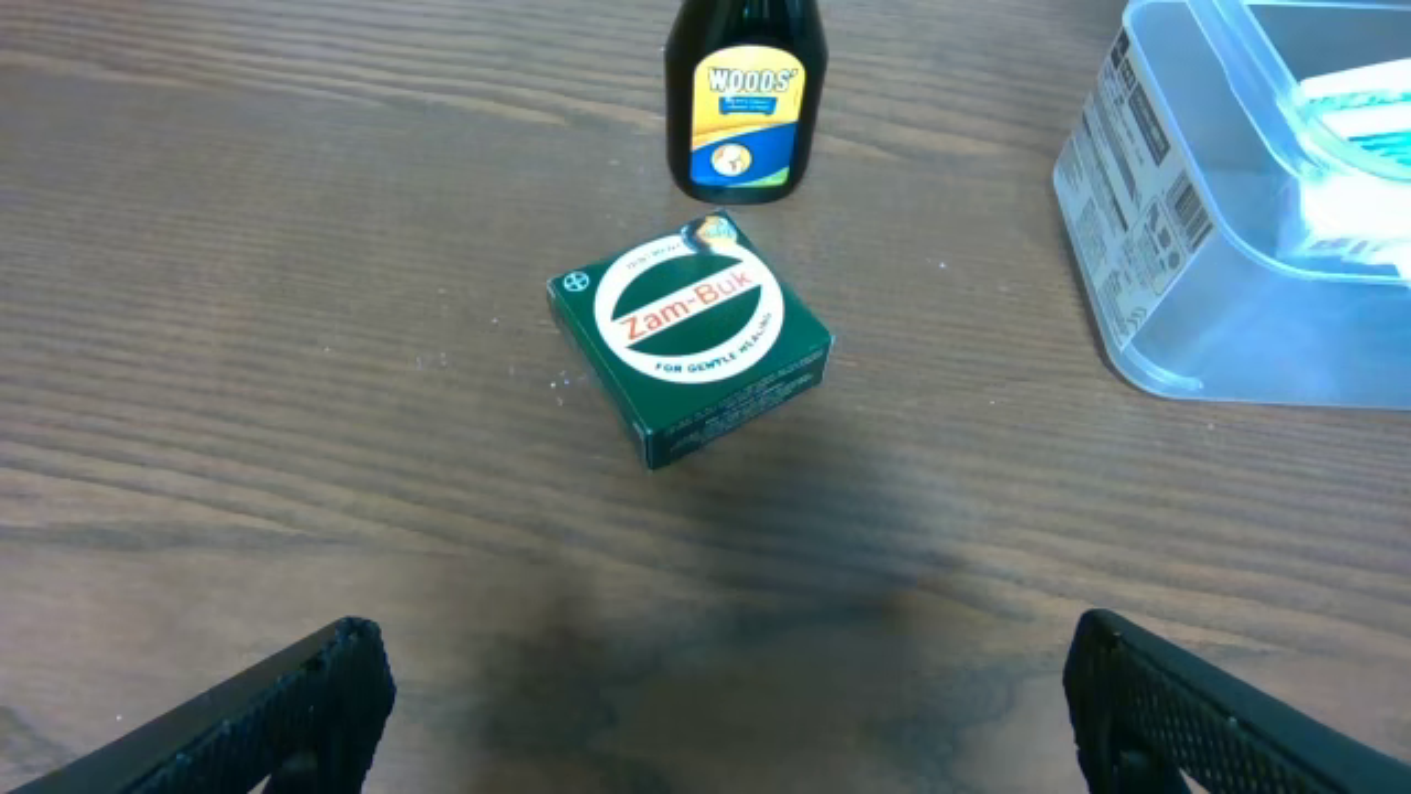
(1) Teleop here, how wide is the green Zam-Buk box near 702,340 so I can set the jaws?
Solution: I'd say 6.2 centimeters.
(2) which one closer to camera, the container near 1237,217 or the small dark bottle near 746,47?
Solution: I'd say the container.
